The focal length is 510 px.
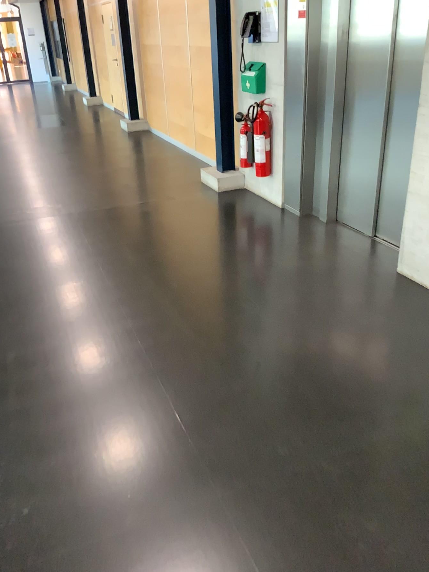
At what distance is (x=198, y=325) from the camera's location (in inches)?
116

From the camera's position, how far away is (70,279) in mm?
3546

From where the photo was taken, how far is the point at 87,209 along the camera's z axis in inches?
193

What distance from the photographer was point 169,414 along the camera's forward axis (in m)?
2.25

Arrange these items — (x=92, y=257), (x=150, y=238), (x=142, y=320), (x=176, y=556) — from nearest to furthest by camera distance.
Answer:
(x=176, y=556) < (x=142, y=320) < (x=92, y=257) < (x=150, y=238)

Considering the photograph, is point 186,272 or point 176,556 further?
point 186,272

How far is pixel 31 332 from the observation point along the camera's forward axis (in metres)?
2.93

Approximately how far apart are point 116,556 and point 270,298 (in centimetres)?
184

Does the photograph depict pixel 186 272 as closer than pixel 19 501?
No

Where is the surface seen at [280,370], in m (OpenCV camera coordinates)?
(0.32, 0.41, 2.51)

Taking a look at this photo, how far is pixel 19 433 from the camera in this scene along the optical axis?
2185 millimetres

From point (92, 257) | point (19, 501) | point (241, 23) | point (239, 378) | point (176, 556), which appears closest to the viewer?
point (176, 556)

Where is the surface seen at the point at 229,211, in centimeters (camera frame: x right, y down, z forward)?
(14, -68, 467)

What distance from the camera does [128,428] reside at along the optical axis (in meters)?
2.18

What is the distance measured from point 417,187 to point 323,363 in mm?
1289

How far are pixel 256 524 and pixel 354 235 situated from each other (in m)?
2.80

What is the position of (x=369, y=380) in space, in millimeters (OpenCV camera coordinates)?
(721, 440, 2399)

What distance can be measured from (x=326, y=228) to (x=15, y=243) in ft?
8.41

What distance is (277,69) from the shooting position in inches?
170

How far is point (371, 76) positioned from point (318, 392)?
7.85 feet

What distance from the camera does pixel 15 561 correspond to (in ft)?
5.43

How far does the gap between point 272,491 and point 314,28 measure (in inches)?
133
